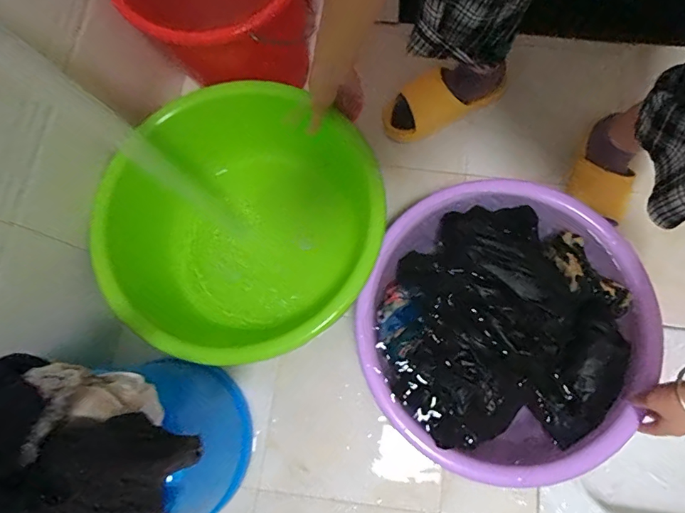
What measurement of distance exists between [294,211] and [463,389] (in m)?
0.443

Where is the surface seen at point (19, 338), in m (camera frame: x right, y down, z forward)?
(-0.409, 0.104, 0.580)

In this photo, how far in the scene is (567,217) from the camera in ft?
2.094

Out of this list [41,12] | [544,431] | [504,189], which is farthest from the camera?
[41,12]

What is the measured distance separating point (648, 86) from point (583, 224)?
433mm

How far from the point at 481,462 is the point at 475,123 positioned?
68.7 centimetres

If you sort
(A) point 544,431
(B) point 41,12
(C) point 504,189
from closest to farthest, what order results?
(A) point 544,431
(C) point 504,189
(B) point 41,12

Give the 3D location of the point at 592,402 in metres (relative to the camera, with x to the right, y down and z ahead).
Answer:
(0.341, 0.199, 0.568)

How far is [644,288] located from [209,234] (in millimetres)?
702

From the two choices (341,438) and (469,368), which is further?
(341,438)

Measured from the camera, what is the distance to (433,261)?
0.638 metres

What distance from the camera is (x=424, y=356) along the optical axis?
59.1 centimetres

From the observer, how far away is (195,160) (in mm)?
754

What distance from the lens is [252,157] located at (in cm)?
79.2

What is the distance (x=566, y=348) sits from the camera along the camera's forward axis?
589 millimetres

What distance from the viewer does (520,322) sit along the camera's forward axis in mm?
593

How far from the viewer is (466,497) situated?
0.692 metres

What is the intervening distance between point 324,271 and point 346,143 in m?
0.247

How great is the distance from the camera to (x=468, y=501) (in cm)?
69.0

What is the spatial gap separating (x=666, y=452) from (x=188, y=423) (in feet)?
3.000

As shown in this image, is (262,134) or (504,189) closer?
(504,189)

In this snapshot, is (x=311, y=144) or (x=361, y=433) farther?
(x=311, y=144)

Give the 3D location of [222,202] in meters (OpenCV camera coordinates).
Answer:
(-0.213, -0.098, 0.790)
